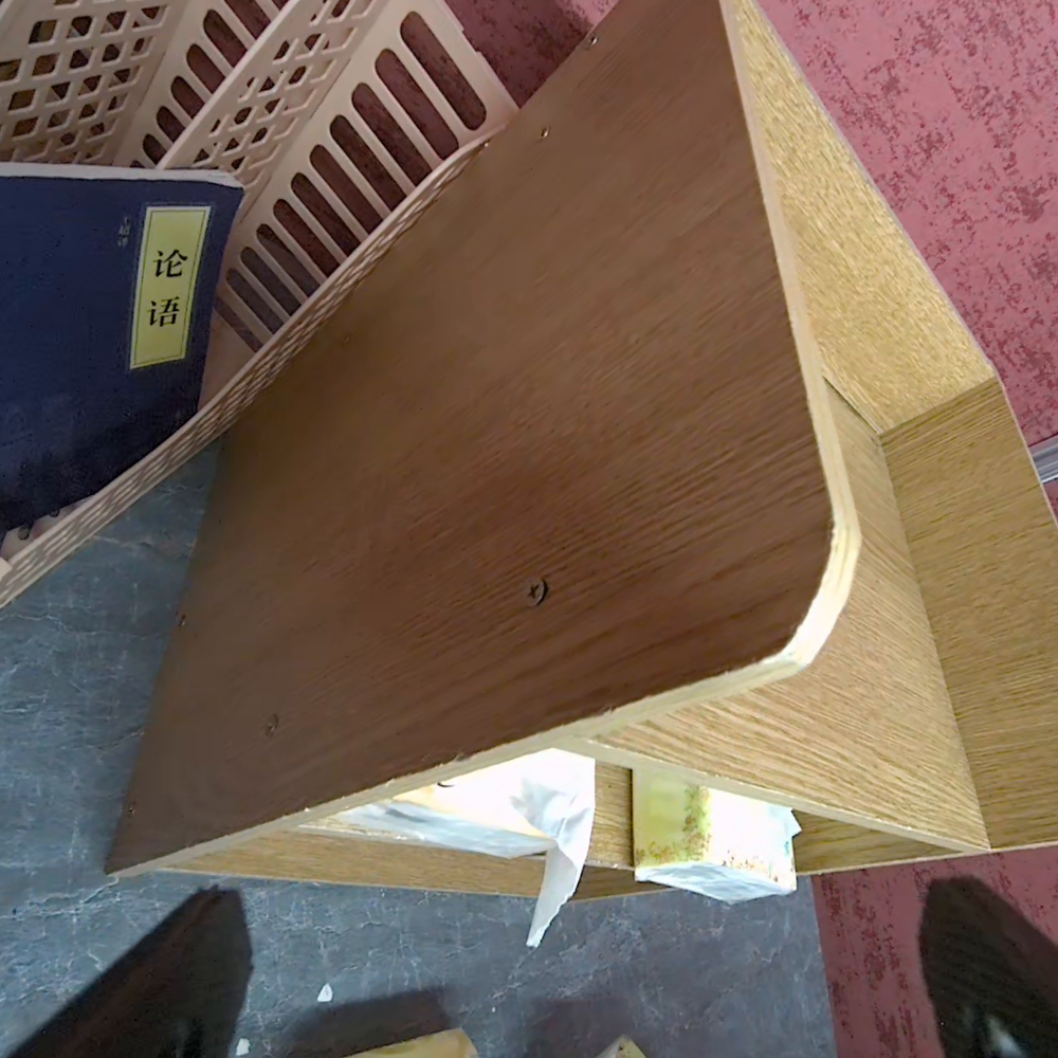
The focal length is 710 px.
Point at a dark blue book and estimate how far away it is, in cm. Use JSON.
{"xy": [61, 266], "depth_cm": 31.3}
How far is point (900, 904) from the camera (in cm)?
81.4
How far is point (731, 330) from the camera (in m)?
0.172
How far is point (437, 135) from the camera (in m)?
0.396
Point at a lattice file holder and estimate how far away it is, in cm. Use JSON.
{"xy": [224, 28], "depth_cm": 40.2}
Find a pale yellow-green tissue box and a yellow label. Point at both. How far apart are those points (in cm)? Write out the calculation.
Pale yellow-green tissue box: pixel (711, 839), depth ≈ 35.9 cm
Yellow label: pixel (175, 225), depth ≈ 34.2 cm
Difference across the image ≈ 38.4 cm
Depth difference = 35.9 − 34.2 = 1.7 cm
Distance = √(difference across the image² + depth difference²) = √(38.4² + 1.7²) = 38.4 cm
